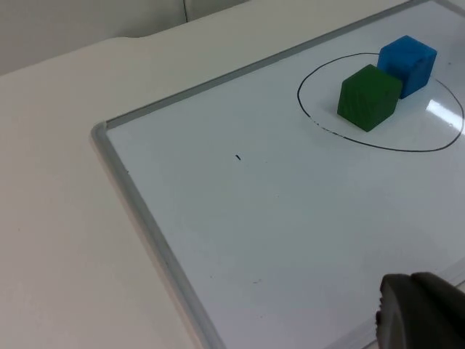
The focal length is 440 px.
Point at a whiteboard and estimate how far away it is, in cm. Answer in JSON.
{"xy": [285, 218], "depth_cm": 46.6}
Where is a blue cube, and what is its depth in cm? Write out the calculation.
Pixel: (407, 59)
Edges: (393, 41), (425, 84)
Size in pixels = sqrt((425 - 393)^2 + (84 - 41)^2) = 54 px
Physical size ≈ 7.0 cm
Distance = focal length * physical size / size in pixels = 440 * 7.0 / 54 = 57.0 cm
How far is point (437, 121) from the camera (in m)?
0.547
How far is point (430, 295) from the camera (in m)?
0.103
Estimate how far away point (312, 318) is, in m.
0.394
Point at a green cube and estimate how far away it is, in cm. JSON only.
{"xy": [370, 94], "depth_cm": 50.9}
